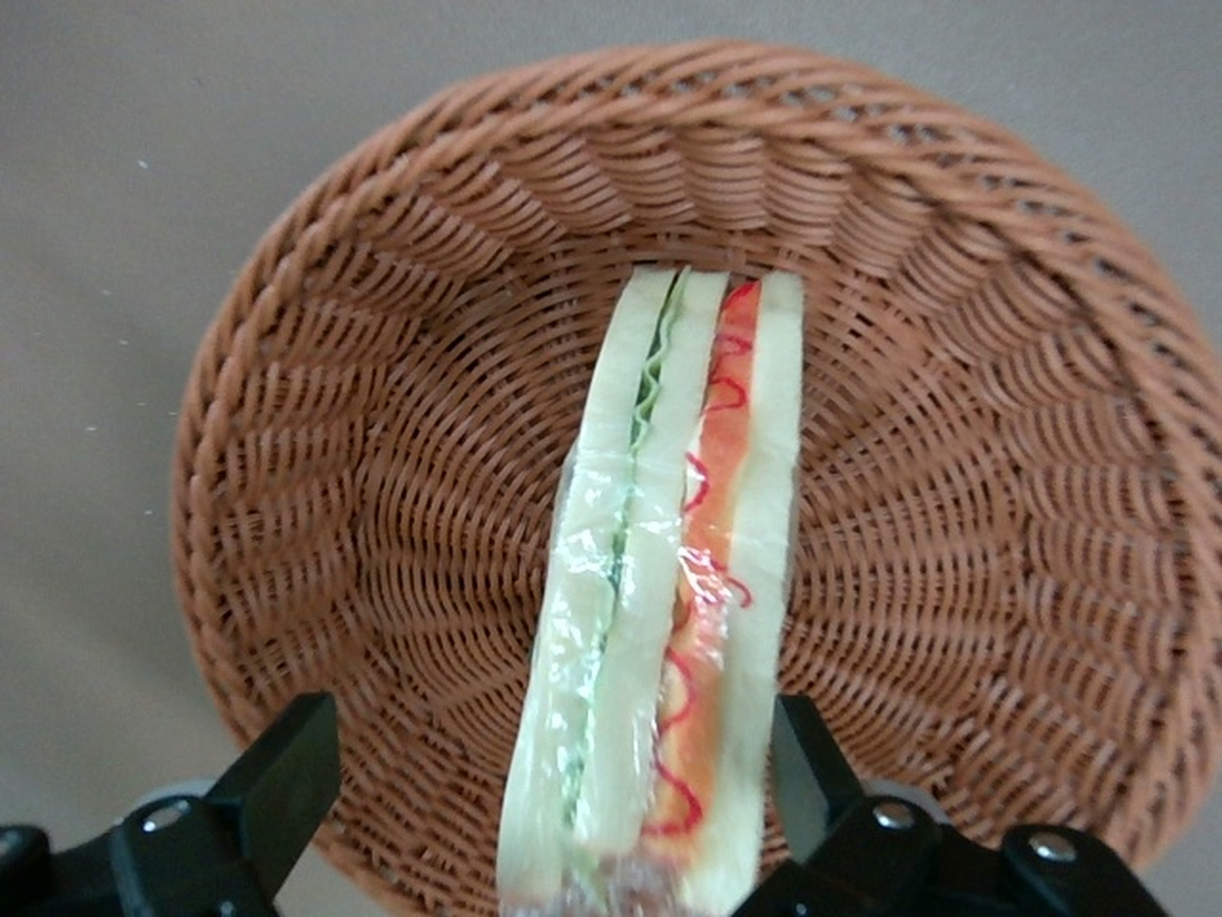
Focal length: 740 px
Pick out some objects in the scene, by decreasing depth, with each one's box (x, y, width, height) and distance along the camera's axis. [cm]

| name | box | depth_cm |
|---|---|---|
| brown wicker basket | [174, 42, 1048, 873] | 23.0 |
| wrapped sandwich | [496, 269, 306, 646] | 14.5 |

